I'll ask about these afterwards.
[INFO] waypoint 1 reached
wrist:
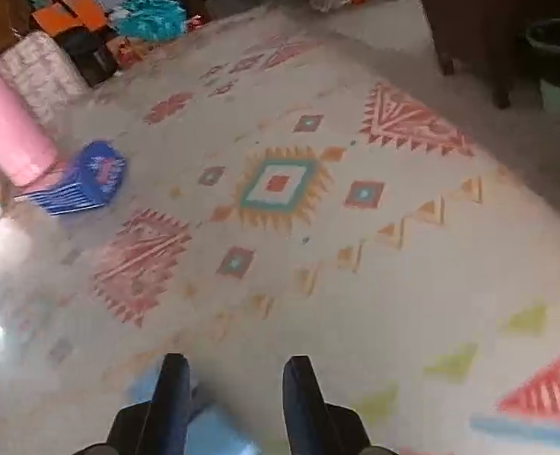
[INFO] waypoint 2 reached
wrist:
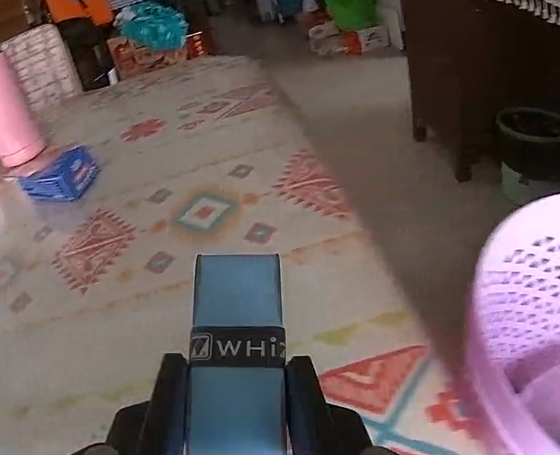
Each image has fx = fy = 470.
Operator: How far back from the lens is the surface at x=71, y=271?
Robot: Depth: 13.1 inches.
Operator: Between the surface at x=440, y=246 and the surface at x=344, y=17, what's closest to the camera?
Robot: Should be the surface at x=440, y=246.
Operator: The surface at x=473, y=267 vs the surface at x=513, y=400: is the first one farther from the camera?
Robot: Yes
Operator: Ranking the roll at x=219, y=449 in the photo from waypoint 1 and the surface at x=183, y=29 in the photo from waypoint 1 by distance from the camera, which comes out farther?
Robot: Probably the surface at x=183, y=29 in the photo from waypoint 1.
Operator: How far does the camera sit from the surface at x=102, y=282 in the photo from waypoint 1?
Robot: 10.6 inches.
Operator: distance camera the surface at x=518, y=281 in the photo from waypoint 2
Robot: It's 11.3 inches away.
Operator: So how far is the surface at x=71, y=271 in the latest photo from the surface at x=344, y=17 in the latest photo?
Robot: They're about 117.1 inches apart.
